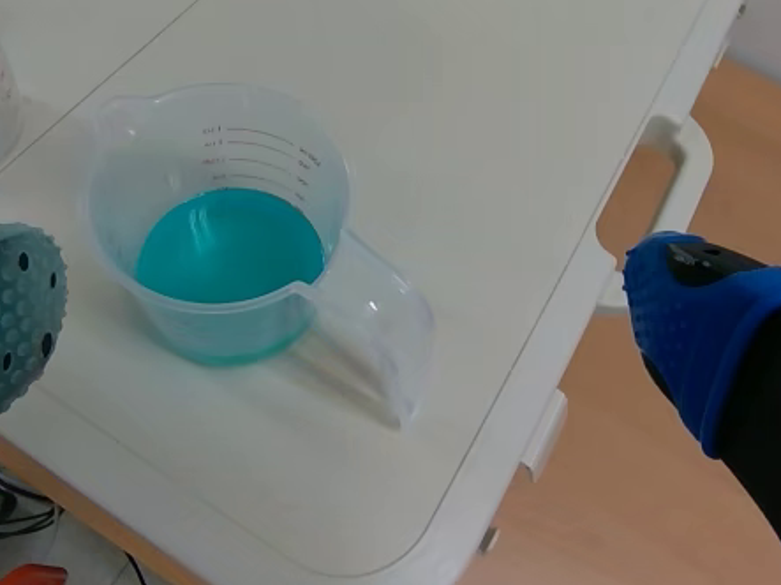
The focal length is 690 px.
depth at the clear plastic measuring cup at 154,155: 27.5 cm
